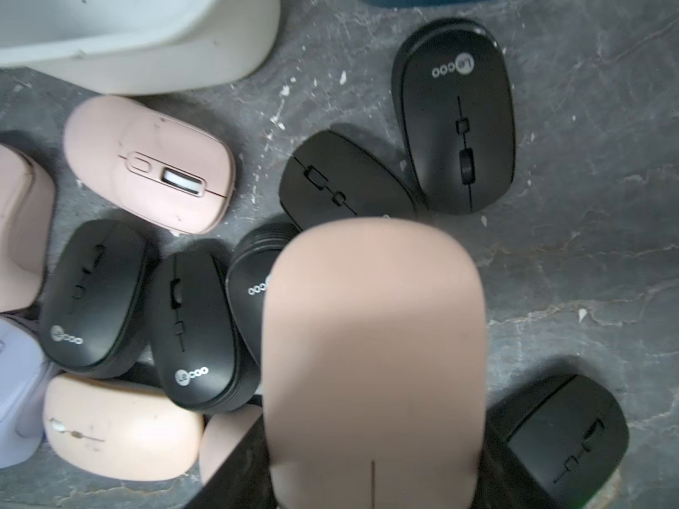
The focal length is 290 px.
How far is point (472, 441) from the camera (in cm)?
7.1
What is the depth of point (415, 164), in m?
0.15
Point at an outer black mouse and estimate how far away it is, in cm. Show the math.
Location: (336, 183)
Edges: (280, 183), (391, 172)
Size in pixels = √((391 - 280)² + (183 - 172)²) = 112 px
Real size ≈ 6.6 cm
Depth = focal length × real size / size in pixels = 290 × 6.6 / 112 = 17.1 cm
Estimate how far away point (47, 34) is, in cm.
16.8
